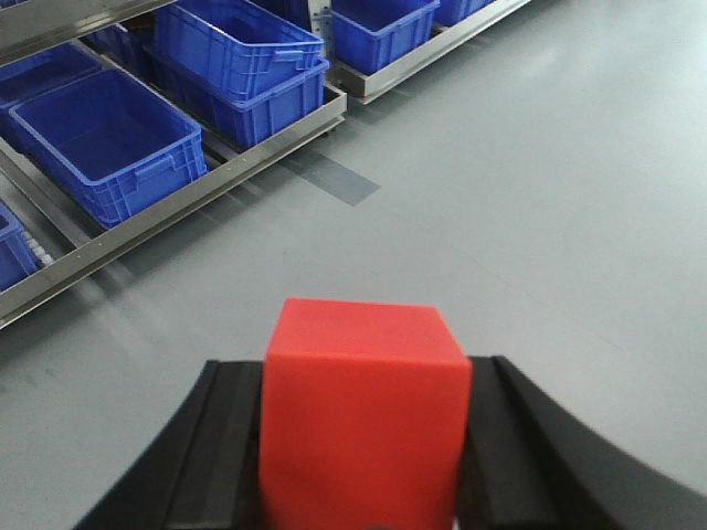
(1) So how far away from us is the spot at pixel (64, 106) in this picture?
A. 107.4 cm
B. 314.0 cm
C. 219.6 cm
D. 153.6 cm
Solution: D.
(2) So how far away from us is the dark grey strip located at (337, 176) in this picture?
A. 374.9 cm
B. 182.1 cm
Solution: B.
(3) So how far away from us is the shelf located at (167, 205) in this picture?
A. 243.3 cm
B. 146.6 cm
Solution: B.
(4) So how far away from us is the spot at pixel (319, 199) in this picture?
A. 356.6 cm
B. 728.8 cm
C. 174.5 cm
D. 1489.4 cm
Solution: C.
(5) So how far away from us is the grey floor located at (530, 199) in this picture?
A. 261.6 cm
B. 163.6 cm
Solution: B.
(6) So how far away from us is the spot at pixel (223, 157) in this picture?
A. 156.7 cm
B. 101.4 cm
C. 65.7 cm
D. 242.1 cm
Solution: A.
